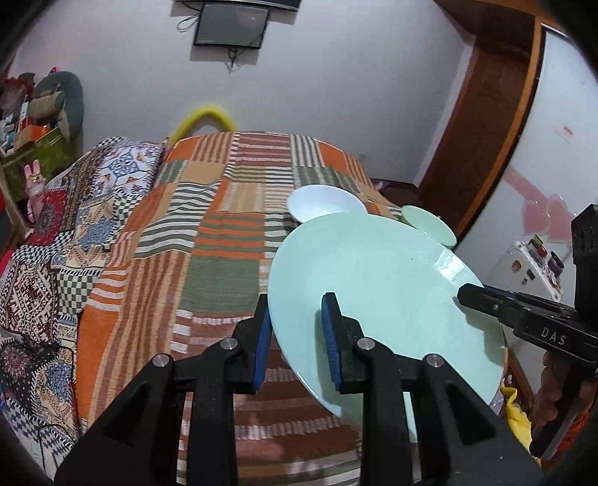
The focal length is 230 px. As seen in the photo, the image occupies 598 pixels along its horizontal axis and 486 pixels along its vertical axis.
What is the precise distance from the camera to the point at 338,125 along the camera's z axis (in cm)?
157.4

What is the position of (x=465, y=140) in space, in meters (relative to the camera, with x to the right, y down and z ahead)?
(1.557, -0.949, 1.579)

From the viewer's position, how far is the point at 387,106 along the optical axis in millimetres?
1560

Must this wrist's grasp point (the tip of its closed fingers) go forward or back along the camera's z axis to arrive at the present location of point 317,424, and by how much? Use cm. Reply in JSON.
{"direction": "forward", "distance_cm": 5.3}

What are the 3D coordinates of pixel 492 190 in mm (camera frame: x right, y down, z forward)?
(1188, -318, 1014)

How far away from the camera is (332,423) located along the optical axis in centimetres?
18.6

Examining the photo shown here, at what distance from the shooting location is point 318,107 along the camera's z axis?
1.43m

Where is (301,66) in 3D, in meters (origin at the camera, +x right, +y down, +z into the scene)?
(0.010, -1.134, 1.167)

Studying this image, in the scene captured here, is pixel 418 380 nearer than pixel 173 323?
Yes

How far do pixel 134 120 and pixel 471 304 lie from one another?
1.67 meters

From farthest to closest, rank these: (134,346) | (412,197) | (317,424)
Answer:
(412,197)
(134,346)
(317,424)

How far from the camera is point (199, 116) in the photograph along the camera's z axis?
1.17 metres

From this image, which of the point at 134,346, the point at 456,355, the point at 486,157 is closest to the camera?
the point at 456,355

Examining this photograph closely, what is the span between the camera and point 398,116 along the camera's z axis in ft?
5.43

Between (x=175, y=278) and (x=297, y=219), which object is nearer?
(x=175, y=278)

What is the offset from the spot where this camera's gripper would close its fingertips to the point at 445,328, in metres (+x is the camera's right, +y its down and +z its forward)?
(0.107, 0.029, 0.005)

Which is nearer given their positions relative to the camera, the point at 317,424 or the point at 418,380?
the point at 418,380

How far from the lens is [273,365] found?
237mm

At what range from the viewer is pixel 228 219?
40.3cm

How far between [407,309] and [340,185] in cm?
51.8

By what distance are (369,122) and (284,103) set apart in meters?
0.73

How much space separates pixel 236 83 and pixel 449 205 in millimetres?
2074

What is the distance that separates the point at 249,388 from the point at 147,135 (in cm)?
160.2

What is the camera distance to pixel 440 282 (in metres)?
0.16

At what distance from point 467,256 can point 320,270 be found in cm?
155.9

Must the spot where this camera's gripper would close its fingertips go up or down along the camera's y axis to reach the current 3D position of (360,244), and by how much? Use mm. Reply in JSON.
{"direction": "up", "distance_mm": 33}

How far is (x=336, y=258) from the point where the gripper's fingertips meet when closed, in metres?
0.04
